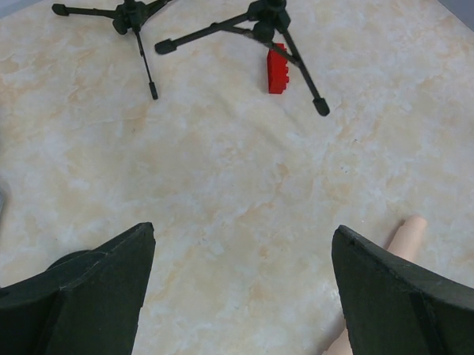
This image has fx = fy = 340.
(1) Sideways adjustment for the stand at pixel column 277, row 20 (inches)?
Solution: Should be 1.4 inches to the right.
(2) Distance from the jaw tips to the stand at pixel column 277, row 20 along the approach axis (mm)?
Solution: 263 millimeters more.
